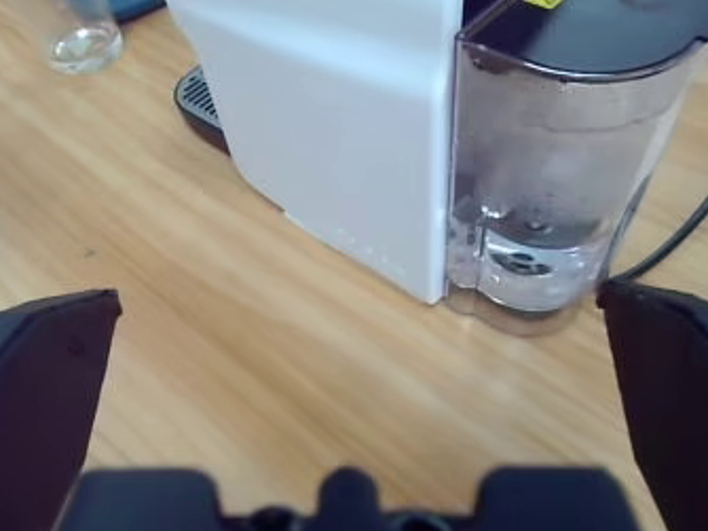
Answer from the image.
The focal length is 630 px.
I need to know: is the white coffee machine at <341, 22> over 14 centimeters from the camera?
Yep
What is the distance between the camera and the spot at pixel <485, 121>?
25 centimeters
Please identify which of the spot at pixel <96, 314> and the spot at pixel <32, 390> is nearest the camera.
The spot at pixel <32, 390>
